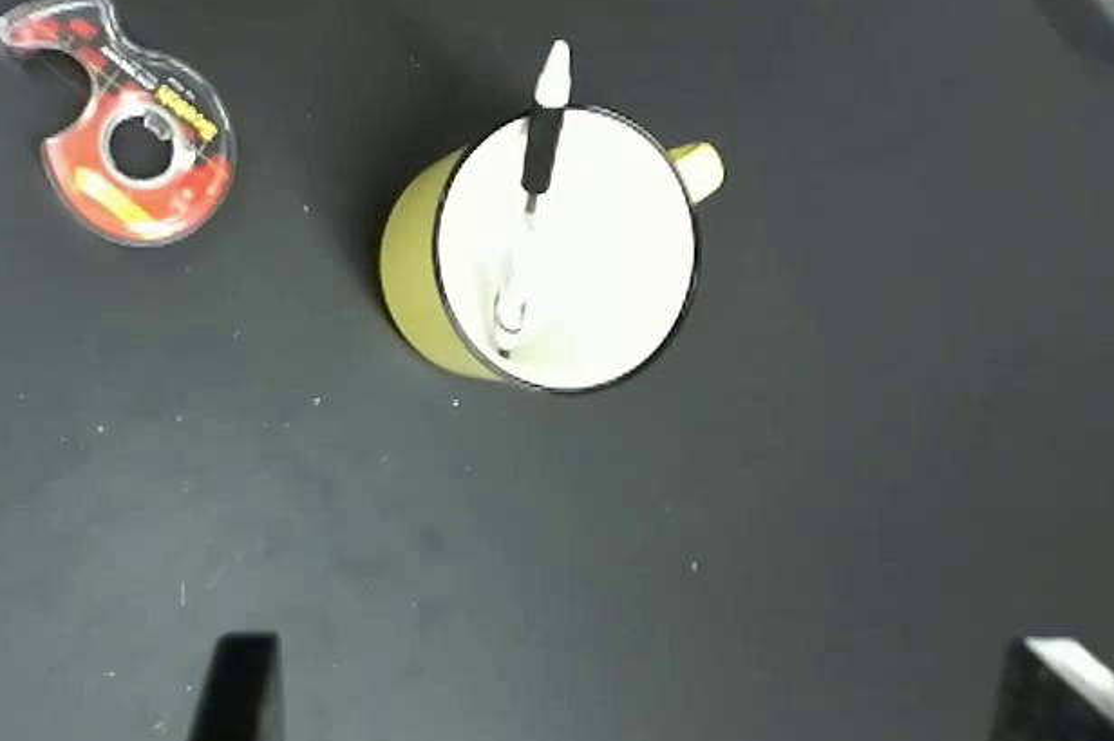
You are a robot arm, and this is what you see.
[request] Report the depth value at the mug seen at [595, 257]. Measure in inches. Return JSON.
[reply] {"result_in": 17.7}
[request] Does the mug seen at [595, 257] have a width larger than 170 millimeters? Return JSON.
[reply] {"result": false}
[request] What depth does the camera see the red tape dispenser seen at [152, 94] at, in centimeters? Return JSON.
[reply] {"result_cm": 46.2}
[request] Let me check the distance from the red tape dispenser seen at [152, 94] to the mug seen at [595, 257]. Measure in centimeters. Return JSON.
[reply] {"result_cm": 16.4}
